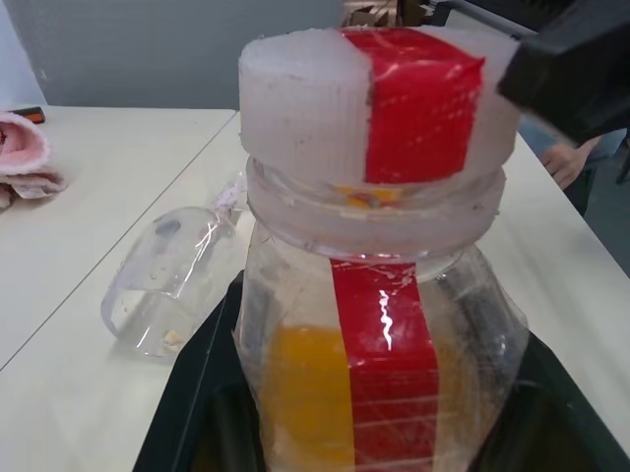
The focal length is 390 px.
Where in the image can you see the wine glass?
(166, 280)

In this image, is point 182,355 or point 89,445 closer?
point 182,355

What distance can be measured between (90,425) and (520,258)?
305 mm

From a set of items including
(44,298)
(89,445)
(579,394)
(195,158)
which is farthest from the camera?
(195,158)

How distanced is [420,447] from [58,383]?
23.8 centimetres

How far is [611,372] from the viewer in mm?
219

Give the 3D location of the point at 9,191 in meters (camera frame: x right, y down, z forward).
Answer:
(-0.307, -0.044, 0.385)

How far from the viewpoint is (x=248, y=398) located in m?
0.06

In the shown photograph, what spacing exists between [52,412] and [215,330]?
0.676 ft

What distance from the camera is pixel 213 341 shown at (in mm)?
65

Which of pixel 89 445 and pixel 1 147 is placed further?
pixel 1 147

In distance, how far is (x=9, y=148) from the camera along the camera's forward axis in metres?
0.38

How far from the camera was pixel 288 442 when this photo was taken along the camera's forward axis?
0.06m

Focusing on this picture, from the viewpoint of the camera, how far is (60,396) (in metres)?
0.22

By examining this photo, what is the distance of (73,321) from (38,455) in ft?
0.30

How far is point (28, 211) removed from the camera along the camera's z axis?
0.38 meters

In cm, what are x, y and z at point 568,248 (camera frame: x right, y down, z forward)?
(20.1, 1.0, 30.9)

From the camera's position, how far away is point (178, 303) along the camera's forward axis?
0.25 meters
